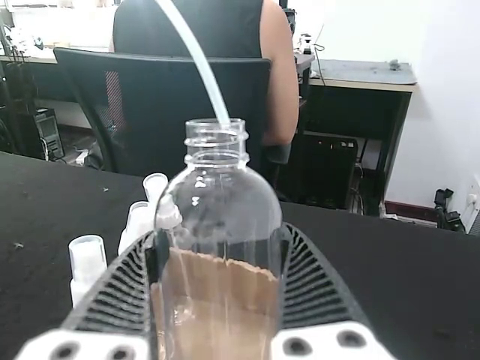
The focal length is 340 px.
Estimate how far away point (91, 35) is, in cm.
201.8
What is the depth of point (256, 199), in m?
0.118
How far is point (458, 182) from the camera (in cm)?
139.0
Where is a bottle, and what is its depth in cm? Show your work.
Position in the image: (219, 250)
Edges: (155, 239), (278, 239)
Size in pixels = 278 - 155 = 123 px
True size ~ 4.2 cm
Depth = focal length * true size / size in pixels = 340 * 4.2 / 123 = 11.6 cm
